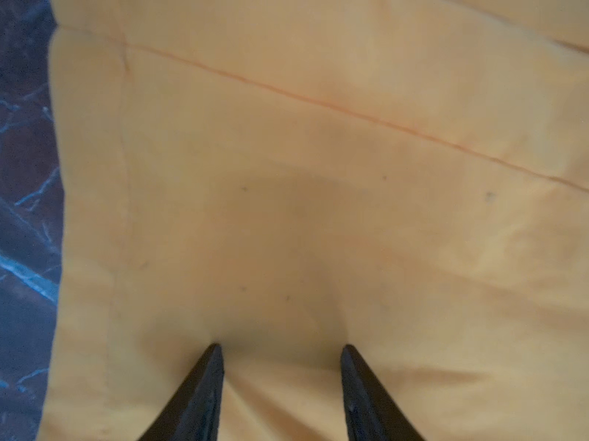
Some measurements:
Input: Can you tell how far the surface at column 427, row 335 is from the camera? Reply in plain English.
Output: The photo places the surface at column 427, row 335 at a depth of 4 inches.
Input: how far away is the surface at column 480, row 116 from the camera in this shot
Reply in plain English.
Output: The camera is separated from the surface at column 480, row 116 by 3 inches.
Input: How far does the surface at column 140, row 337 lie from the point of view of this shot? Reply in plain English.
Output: The distance between the lens and the surface at column 140, row 337 is 4 inches.
